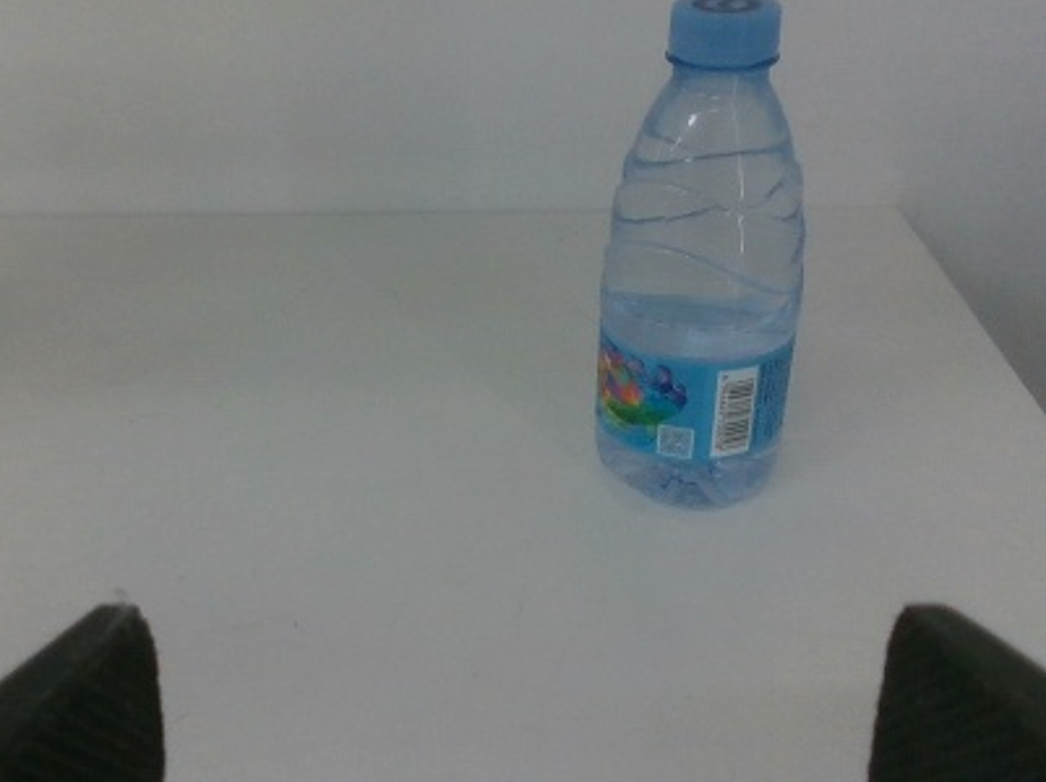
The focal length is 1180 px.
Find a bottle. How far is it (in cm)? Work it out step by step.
Position in the image: (702, 267)
Edges: (611, 239), (801, 258)
Size in pixels = sqrt((801 - 611)^2 + (258 - 239)^2) = 191 px
Real size: about 5.8 cm
Depth = focal length * real size / size in pixels = 1180 * 5.8 / 191 = 35.8 cm
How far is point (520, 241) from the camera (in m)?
0.61
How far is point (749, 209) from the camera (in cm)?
35.1
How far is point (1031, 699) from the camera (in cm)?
9.4
